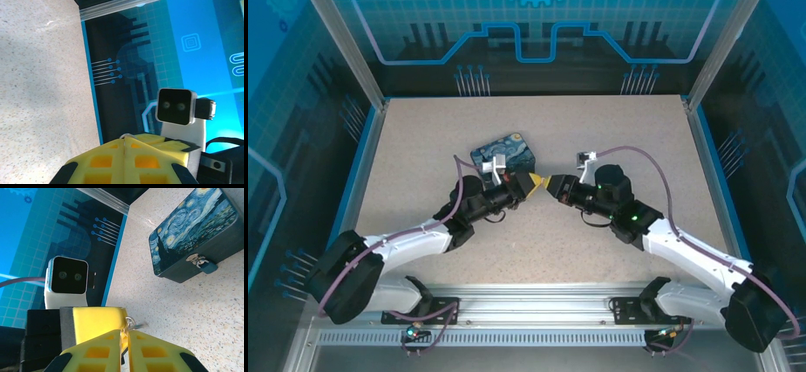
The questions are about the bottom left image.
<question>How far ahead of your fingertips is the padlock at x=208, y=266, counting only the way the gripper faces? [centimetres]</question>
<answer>19.6 cm</answer>
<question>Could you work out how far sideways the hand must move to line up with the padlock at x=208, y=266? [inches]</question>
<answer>right: 6.3 in</answer>
